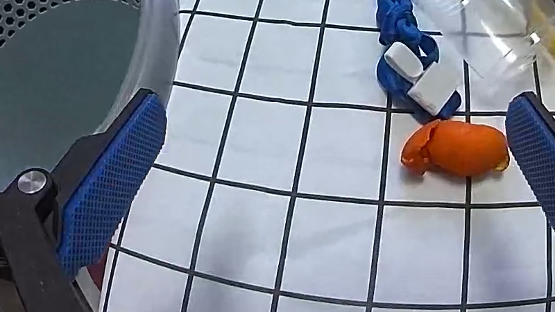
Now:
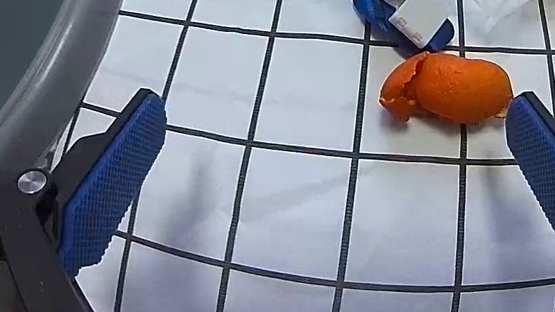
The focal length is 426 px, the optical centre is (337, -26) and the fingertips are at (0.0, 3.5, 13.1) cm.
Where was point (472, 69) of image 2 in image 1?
[476, 133]
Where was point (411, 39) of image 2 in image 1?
[425, 109]
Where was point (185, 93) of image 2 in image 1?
[237, 153]
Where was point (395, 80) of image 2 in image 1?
[413, 143]
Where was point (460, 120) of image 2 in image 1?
[466, 173]
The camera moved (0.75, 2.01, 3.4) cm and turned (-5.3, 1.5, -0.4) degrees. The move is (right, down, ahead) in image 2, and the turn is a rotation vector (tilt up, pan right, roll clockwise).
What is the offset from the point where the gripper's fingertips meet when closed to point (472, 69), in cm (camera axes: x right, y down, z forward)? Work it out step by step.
In image 1: (476, 133)
Lens distortion: too large to triangulate
Depth ≈ 13.6 cm
Right of the camera ≈ 4.6 cm
Down from the camera ≈ 3.2 cm
Offset = (right, down, depth) − fingertips = (4.6, 3.2, 13.6) − (0.0, 3.5, 13.1) = (4.6, -0.3, 0.5) cm
Would closing now pinch that exact spot? maybe
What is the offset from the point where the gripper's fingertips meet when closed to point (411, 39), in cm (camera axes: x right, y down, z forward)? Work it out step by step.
In image 1: (425, 109)
Lens distortion: too large to triangulate
Depth ≈ 15.8 cm
Right of the camera = (x − centre x) × depth / focal length = (411 − 337) × 15.8 / 426 = 2.7 cm
Down from the camera = (y − centre y) × depth / focal length = (39 − (-26)) × 15.8 / 426 = 2.4 cm
Offset = (right, down, depth) − fingertips = (2.7, 2.4, 15.8) − (0.0, 3.5, 13.1) = (2.7, -1.1, 2.7) cm
Would closing now pinch that exact spot? no
